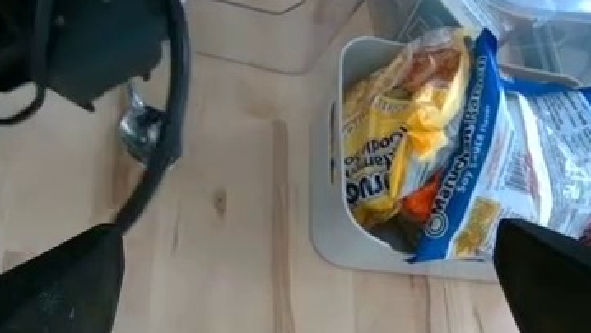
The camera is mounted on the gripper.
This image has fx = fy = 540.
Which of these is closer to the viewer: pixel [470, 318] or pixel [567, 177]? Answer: pixel [567, 177]
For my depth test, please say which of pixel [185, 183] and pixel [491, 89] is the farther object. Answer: pixel [185, 183]
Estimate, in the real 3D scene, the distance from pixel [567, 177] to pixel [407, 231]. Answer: 9 cm
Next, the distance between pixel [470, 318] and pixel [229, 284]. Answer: 17 cm
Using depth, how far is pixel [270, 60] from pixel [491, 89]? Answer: 18 cm
